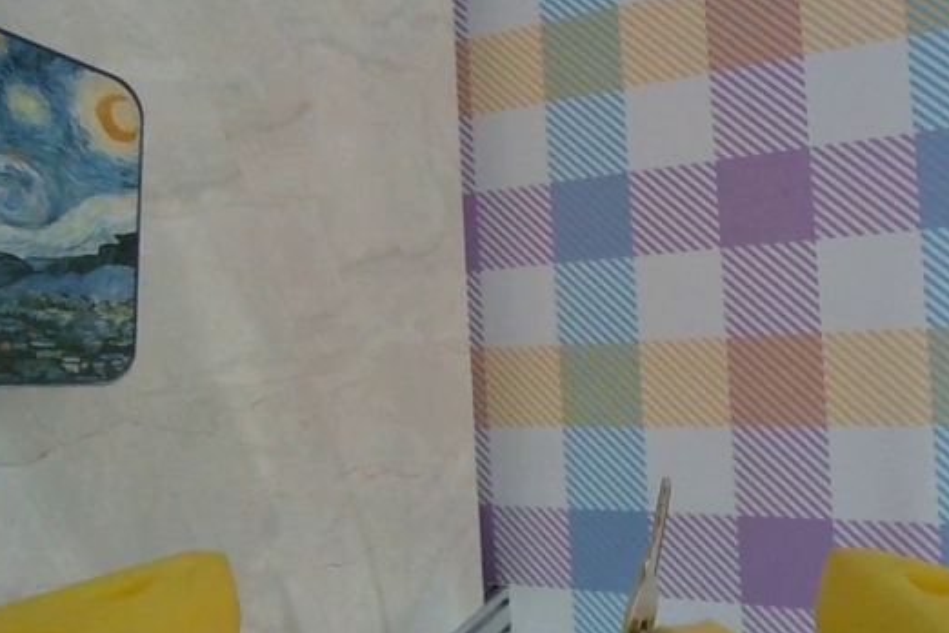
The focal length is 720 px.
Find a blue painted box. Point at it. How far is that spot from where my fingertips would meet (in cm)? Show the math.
Where the fingertips would meet: pixel (526, 587), depth ≈ 9.3 cm
Blue painted box: pixel (31, 206), depth ≈ 26.1 cm
Ahead = object depth − fingertip depth = 26.1 − 9.3 = 16.8 cm
Right of the fingertips ≈ -18.1 cm
Down from the fingertips ≈ -7.6 cm
Straight-line distance = √(ahead² + right² + down²) = √(16.8² + (-18.1)² + (-7.6)²) = 25.8 cm
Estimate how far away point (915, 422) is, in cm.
64.1
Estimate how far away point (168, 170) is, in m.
0.41
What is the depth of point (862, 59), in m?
0.66
